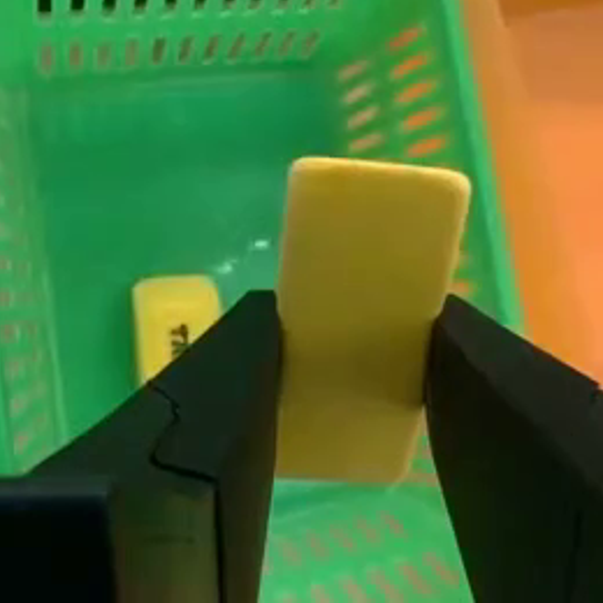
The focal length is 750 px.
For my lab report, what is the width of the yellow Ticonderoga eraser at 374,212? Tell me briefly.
Probably around 19 millimeters.
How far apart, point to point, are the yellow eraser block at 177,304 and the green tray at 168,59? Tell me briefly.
Estimated: 64 millimeters.
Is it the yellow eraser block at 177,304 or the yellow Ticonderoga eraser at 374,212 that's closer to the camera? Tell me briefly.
The yellow Ticonderoga eraser is the nearer one.
